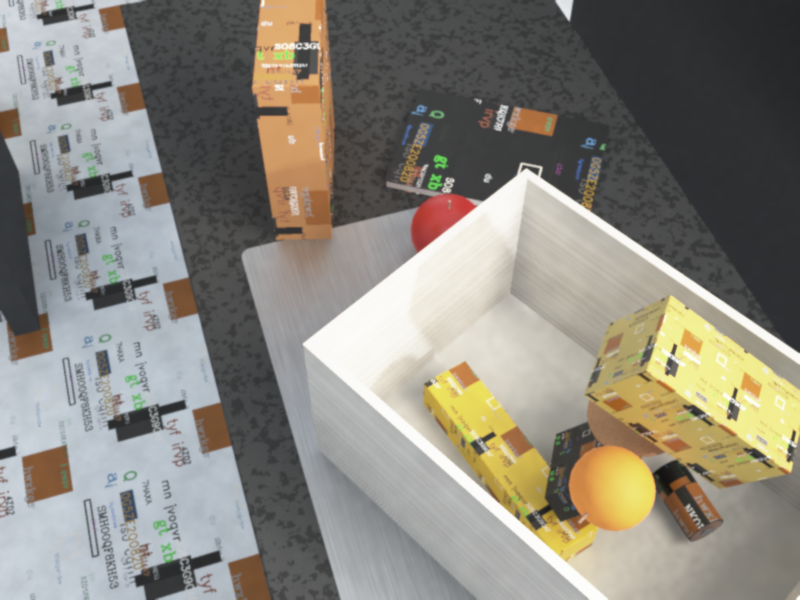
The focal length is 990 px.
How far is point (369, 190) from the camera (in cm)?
107.5
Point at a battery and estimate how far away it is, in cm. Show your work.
Location: (686, 500)
Endpoints: (663, 466), (708, 534)
Span in pixels = sqrt((708 - 663)^2 + (534 - 466)^2) = 82 px
Physical span: about 6.5 cm
Distance from the camera = focal length * physical span / span in pixels = 990 * 6.5 / 82 = 78.5 cm
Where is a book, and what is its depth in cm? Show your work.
Location: (493, 149)
Endpoints: (401, 138), (597, 176)
Span in pixels = sqrt((597 - 401)^2 + (176 - 138)^2) = 200 px
Physical span: about 22.0 cm
Distance from the camera = focal length * physical span / span in pixels = 990 * 22.0 / 200 = 108.9 cm
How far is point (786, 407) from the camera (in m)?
0.710
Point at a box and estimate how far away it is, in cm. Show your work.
Location: (502, 458)
Endpoints: (437, 376), (578, 553)
Span in pixels = sqrt((578 - 437)^2 + (553 - 376)^2) = 226 px
Physical span: about 19.4 cm
Distance from the camera = focal length * physical span / span in pixels = 990 * 19.4 / 226 = 85.0 cm
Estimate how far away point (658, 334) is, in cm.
67.6
